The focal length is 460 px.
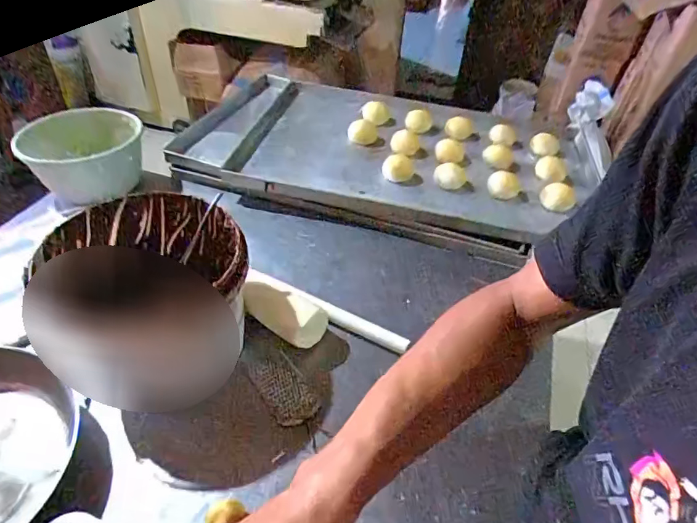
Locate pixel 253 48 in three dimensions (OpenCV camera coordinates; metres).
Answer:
(-0.469, -1.052, 2.329)

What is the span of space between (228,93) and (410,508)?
256.4 cm

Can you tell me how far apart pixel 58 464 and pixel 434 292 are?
0.560 m

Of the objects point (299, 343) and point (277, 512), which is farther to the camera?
point (299, 343)

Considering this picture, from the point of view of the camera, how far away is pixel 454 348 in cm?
34.4

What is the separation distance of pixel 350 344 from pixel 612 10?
208.5cm

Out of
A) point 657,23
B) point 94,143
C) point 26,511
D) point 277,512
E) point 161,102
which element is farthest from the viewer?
point 161,102

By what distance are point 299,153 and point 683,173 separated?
789 millimetres

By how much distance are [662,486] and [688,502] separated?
0.051ft

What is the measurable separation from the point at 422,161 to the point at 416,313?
1.216ft

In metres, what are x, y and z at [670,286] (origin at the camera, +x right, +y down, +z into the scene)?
(0.164, 0.013, 0.233)

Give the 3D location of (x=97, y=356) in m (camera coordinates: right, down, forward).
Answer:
(-0.309, 0.117, 0.575)

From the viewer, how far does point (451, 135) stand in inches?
40.79

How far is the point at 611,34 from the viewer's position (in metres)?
1.981

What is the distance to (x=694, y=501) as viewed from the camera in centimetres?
19.8

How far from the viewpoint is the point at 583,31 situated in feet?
6.880

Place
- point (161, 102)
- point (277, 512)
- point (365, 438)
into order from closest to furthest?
point (277, 512) → point (365, 438) → point (161, 102)

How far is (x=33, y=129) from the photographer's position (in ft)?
2.798

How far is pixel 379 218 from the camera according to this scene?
2.718ft

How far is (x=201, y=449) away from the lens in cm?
52.3

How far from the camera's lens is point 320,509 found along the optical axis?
255 mm

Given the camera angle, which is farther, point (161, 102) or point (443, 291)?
point (161, 102)

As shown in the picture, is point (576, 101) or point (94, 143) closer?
point (94, 143)
